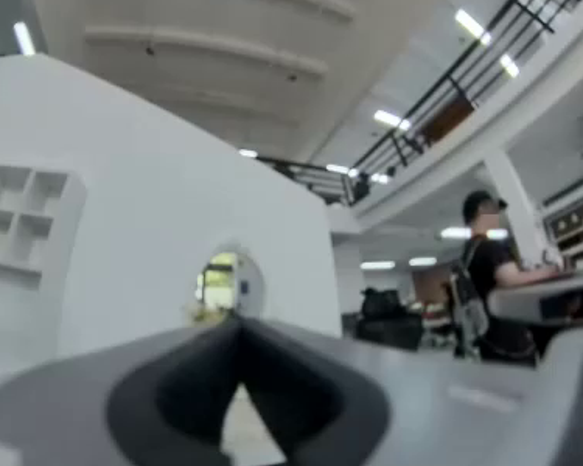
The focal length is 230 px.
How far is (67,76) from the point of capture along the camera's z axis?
1.322 metres

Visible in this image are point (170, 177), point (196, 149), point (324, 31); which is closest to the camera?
point (170, 177)

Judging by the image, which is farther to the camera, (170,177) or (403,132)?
(403,132)

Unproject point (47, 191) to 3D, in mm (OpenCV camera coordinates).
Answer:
(-1506, -219, 954)

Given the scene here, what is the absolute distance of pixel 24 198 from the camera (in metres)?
0.798

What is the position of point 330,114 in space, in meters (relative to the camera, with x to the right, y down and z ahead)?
(1.019, -2.801, 5.245)

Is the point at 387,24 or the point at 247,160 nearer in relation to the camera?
the point at 247,160

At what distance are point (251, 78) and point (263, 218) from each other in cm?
458.3

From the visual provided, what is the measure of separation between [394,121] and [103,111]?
6.525 m

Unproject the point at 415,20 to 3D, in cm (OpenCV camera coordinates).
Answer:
(237.9, -349.5, 300.5)

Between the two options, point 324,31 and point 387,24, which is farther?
point 324,31

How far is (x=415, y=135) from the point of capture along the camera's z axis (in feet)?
12.116

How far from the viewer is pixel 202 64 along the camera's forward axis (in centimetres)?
406.0

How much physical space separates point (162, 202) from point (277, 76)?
4851 millimetres

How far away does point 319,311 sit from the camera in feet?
5.641

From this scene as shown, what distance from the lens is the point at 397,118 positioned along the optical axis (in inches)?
227.32

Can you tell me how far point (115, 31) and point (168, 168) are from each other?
171.87 inches

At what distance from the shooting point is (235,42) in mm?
3843

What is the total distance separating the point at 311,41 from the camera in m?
4.209

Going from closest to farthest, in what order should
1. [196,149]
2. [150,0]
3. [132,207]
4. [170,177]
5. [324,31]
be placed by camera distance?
[132,207], [170,177], [196,149], [150,0], [324,31]

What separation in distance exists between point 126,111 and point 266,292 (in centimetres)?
192.1

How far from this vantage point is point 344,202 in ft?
16.119

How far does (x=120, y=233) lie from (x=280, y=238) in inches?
44.79
